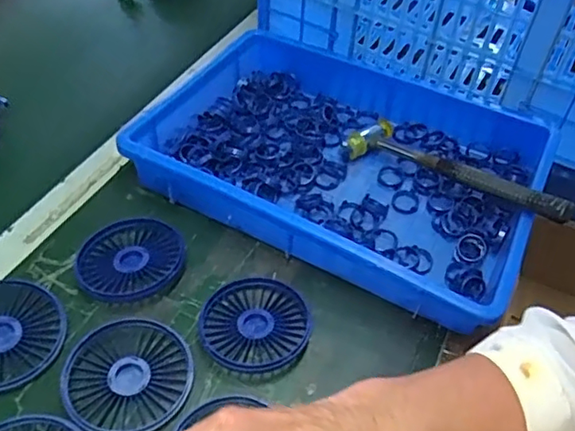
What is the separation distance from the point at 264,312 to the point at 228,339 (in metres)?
0.036

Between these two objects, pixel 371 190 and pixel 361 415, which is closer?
pixel 361 415

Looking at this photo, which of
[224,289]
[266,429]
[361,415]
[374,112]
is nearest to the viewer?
[266,429]

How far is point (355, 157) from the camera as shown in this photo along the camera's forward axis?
0.584m

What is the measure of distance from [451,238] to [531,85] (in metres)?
0.192

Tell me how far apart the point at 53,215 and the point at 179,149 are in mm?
128

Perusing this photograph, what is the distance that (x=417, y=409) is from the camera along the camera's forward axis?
0.304m

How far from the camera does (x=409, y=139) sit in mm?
608

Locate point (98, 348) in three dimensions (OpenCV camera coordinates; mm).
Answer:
(-140, 99, 444)

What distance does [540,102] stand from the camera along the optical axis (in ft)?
1.907

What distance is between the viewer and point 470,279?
0.485 m

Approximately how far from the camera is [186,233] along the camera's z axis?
0.534 meters

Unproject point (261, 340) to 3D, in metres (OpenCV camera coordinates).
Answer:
(-0.020, 0.099, 0.461)

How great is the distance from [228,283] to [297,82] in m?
0.277

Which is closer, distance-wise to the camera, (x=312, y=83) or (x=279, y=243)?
(x=279, y=243)

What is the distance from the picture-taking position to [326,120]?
0.617 metres

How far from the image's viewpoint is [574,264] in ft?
3.023

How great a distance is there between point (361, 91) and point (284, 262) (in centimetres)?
23.6

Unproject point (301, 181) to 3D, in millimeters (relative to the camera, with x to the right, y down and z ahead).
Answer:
(14, -33, 566)

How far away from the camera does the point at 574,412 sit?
0.323 metres

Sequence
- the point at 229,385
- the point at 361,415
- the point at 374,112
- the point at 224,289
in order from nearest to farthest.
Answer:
the point at 361,415, the point at 229,385, the point at 224,289, the point at 374,112

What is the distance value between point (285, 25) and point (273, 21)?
0.060 ft
